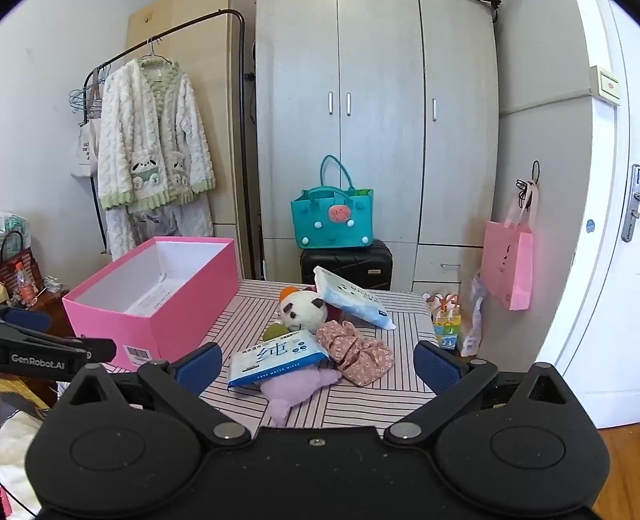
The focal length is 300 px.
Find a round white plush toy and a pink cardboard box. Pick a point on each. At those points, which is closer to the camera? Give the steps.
Round white plush toy: pixel (303, 311), depth ≈ 43.3 cm
Pink cardboard box: pixel (174, 271), depth ≈ 61.6 cm
Compare the depths: 43.3 < 61.6
Closer: round white plush toy
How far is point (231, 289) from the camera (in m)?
0.57
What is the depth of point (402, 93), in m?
1.00
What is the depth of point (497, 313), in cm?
106.3
